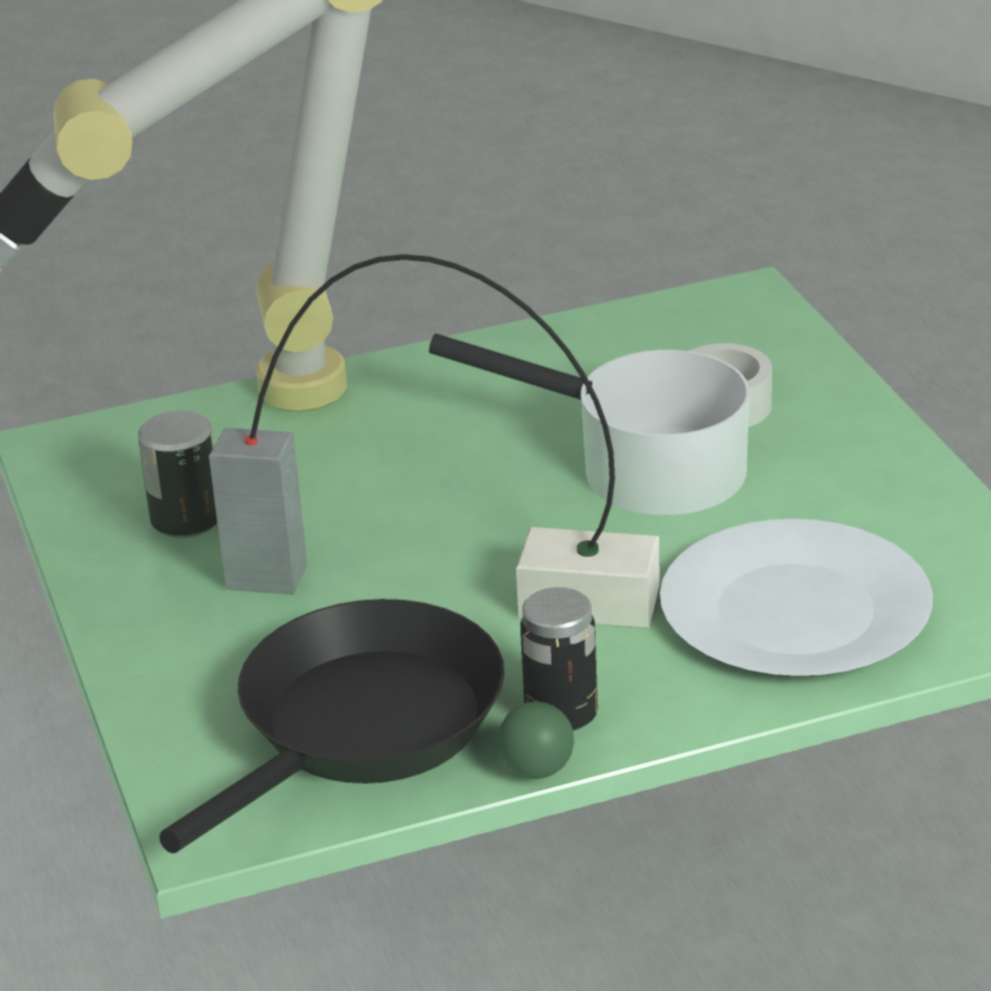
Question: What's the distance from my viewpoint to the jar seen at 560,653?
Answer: 7.4 feet

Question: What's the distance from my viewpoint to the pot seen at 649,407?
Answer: 8.9 feet

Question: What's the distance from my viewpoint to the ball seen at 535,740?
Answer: 7.3 feet

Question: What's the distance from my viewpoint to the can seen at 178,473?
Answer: 8.4 feet

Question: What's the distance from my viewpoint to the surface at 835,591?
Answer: 8.1 feet

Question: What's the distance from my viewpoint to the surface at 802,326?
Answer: 9.5 feet

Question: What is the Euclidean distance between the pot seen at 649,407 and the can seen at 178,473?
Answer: 1.7 feet

